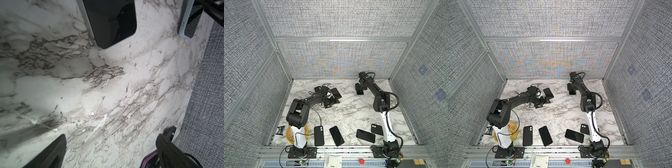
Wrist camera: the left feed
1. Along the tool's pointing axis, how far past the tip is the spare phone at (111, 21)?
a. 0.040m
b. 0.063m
b
